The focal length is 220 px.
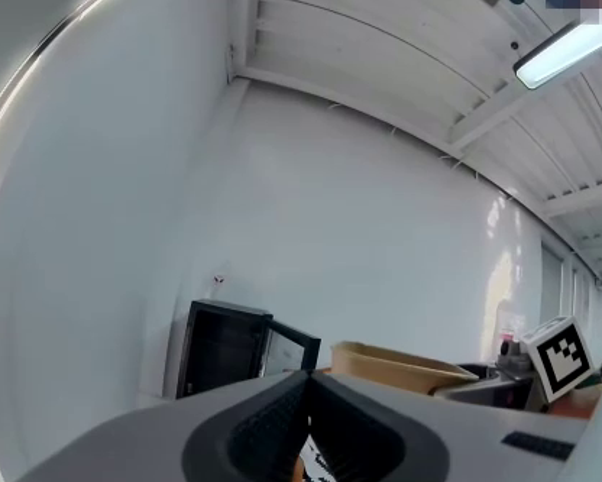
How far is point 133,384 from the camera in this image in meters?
0.923

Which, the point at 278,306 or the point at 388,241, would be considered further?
the point at 388,241

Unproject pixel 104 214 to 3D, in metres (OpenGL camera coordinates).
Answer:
(-0.748, 0.119, -0.676)

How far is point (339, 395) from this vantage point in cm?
7.6

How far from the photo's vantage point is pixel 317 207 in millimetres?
1563

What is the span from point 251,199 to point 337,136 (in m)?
0.908

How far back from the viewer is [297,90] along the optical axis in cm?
178.2

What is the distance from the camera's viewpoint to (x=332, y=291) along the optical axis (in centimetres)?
145.0

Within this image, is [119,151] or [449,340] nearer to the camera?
[119,151]

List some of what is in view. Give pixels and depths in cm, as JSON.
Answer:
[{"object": "fridge", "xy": [214, 348], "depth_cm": 99.3}]

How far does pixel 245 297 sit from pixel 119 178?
943 mm

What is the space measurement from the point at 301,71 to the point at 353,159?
89.0 cm

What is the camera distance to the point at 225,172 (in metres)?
1.480

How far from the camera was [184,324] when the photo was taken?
1205 millimetres

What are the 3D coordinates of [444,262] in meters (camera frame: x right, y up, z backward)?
(1.268, -0.168, -1.713)

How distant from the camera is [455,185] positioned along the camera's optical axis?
6.378ft

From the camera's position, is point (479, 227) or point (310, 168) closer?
point (310, 168)

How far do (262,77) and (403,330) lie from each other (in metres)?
2.315
